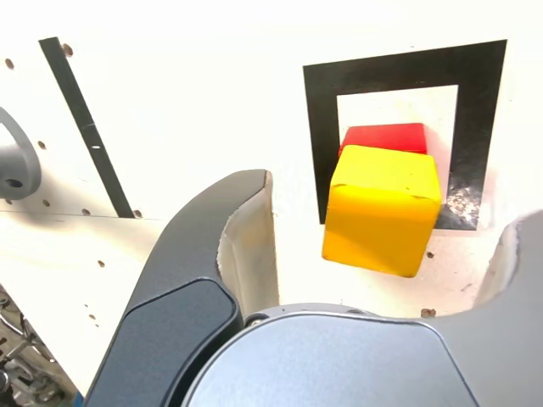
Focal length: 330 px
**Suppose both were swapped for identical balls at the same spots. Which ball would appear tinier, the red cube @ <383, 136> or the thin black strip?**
The thin black strip

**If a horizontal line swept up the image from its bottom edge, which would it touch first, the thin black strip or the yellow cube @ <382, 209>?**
The yellow cube

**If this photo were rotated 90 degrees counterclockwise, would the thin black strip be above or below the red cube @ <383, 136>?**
Below

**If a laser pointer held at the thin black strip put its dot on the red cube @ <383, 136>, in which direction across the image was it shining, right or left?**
Right

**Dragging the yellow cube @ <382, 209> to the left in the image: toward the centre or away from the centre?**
Toward the centre

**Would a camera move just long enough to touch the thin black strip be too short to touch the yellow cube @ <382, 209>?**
No

